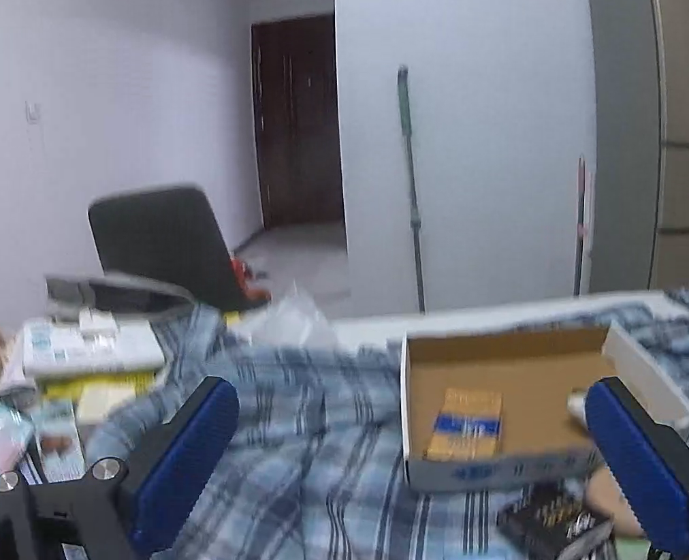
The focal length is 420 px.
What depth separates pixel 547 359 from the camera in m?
0.422

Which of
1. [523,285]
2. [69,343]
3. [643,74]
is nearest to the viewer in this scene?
[69,343]

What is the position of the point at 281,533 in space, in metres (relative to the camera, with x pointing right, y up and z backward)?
(-0.049, -0.170, -0.245)

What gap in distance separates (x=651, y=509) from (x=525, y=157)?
4.961ft

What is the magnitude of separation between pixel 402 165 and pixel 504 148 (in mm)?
377

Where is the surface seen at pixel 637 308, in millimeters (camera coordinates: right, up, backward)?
(419, -47, -496)

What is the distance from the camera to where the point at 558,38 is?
1.188 m

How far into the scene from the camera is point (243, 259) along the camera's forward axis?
353.3 centimetres

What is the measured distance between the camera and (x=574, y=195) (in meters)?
1.378

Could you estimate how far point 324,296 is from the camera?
268.3cm

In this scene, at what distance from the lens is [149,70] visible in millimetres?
2156

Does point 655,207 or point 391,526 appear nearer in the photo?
point 391,526

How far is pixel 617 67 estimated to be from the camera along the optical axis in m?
1.020

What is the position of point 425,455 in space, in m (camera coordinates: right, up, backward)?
(0.059, -0.137, -0.302)

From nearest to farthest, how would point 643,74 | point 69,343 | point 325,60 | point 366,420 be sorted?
point 366,420, point 69,343, point 643,74, point 325,60

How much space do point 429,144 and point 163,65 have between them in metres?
1.992

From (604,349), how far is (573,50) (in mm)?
1320

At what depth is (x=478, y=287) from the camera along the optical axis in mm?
1550

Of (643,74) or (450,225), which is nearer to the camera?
(643,74)

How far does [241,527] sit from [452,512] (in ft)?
0.498

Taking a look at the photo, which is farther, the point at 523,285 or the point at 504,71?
the point at 523,285

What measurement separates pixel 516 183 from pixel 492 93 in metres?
0.343

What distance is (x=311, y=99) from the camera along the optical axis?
386.1cm
